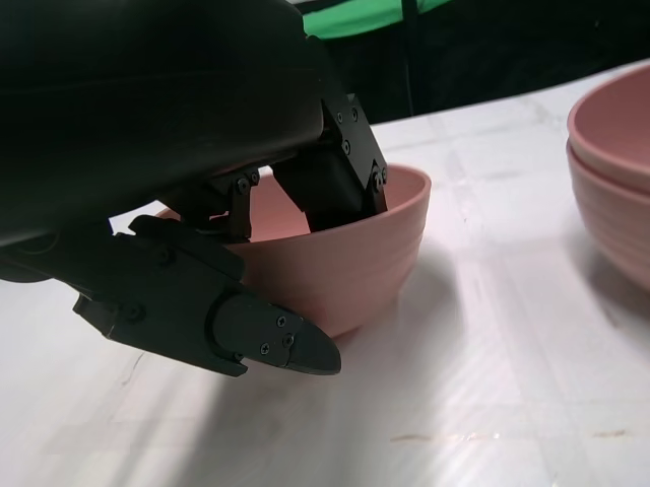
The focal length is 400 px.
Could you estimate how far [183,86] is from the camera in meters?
0.066

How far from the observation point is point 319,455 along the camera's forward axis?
14.4cm

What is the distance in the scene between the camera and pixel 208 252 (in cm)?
10.3

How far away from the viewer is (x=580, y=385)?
0.138m

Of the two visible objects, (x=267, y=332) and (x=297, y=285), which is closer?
(x=267, y=332)

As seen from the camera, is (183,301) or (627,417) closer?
(183,301)

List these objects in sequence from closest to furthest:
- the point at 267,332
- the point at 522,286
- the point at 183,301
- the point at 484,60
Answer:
1. the point at 183,301
2. the point at 267,332
3. the point at 522,286
4. the point at 484,60

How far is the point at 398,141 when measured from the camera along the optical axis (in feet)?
1.344

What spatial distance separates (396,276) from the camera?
155 mm

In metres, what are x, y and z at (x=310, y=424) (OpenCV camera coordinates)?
(-0.008, 0.070, 0.155)

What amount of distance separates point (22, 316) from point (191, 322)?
266 mm

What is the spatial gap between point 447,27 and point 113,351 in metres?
0.618

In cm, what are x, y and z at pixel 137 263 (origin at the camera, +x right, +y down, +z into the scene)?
(-4.1, 0.4, 8.5)

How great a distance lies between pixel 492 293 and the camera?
0.191 m

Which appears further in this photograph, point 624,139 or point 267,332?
point 624,139

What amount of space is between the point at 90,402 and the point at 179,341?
0.135 m

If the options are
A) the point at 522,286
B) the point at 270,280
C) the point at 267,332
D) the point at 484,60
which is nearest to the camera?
the point at 267,332

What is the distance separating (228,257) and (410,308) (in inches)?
4.54

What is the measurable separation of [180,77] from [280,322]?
73 millimetres

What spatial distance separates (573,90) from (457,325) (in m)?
0.369

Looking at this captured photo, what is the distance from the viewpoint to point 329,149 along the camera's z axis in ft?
0.391

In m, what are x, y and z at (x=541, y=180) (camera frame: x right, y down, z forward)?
(0.144, -0.043, 0.273)

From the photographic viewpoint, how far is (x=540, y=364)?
14.9 centimetres
